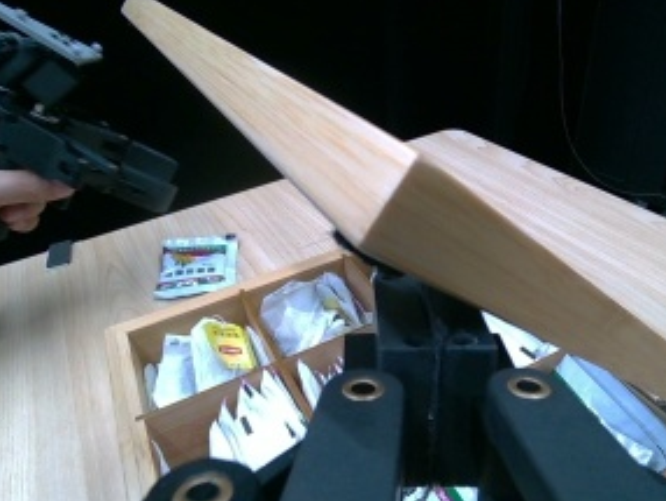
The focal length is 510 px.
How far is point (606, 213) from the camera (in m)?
0.497
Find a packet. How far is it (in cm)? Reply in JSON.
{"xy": [199, 271], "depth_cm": 45.3}
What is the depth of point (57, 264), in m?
0.484
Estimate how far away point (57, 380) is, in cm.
35.9
